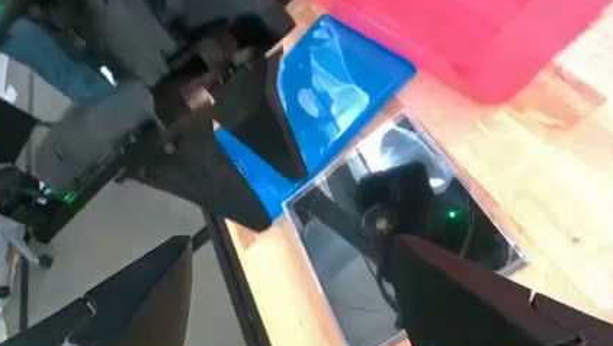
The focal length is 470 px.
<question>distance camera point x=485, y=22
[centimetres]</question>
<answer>roughly 37.3 centimetres</answer>
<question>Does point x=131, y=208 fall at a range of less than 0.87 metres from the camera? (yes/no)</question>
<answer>no</answer>
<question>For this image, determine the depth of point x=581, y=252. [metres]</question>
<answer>roughly 0.271 metres</answer>
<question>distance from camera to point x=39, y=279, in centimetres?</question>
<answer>roughly 227.1 centimetres</answer>
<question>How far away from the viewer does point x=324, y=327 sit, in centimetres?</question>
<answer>roughly 33.3 centimetres</answer>
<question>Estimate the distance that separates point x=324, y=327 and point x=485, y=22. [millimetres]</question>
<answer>roughly 257 millimetres</answer>
